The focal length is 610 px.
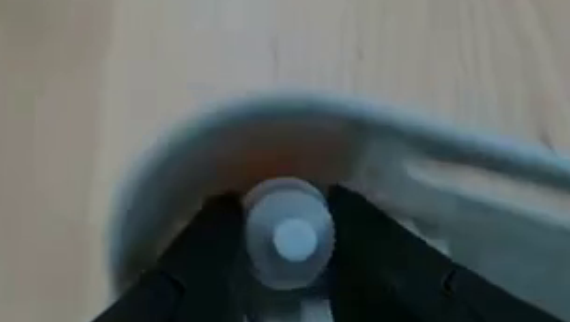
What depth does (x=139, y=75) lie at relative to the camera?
15.2 cm

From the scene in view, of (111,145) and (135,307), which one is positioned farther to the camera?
(111,145)

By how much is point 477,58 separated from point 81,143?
4.07 inches

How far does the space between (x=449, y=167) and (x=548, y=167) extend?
0.023 m

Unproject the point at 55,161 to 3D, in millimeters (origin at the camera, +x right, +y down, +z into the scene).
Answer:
(-58, 0, 149)

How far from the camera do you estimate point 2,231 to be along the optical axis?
0.147 metres

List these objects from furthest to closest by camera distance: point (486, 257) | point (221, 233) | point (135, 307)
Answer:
point (486, 257), point (221, 233), point (135, 307)

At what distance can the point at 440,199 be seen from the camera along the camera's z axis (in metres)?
0.141

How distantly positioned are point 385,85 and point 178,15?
5.6 cm

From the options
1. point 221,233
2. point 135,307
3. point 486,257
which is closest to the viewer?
point 135,307

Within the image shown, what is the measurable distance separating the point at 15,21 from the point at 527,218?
0.441ft

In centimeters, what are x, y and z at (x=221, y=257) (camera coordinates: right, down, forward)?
(-0.8, 1.2, 8.0)

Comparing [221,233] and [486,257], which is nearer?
[221,233]

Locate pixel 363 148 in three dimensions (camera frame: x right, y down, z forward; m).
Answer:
(0.018, -0.003, 0.142)

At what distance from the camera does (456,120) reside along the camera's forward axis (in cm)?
15.7

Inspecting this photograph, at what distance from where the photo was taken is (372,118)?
15.0 cm

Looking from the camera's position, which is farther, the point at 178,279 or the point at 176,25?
the point at 176,25

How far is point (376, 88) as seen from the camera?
15.6 cm

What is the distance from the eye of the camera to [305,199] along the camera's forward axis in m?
0.093

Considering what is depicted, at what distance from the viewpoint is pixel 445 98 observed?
157mm

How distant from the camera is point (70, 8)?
0.152 meters

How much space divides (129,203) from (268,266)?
5.5cm

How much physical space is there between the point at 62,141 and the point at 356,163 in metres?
0.073
